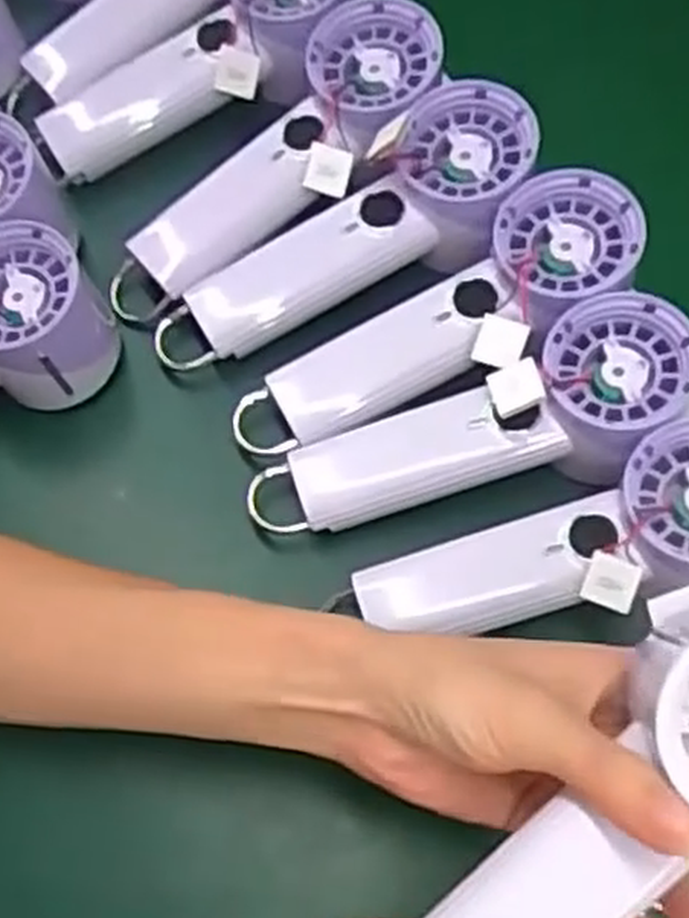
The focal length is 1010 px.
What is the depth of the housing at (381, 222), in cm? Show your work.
Edge pixels: (176, 372), (517, 91)
Physical size ≈ 20.5 cm
Size in the image = √((517 − 176)² + (372 − 91)²) = 442 px
Distance from the camera = focal length × physical size ÷ size in the image = 1010 × 20.5 ÷ 442 = 46.8 cm
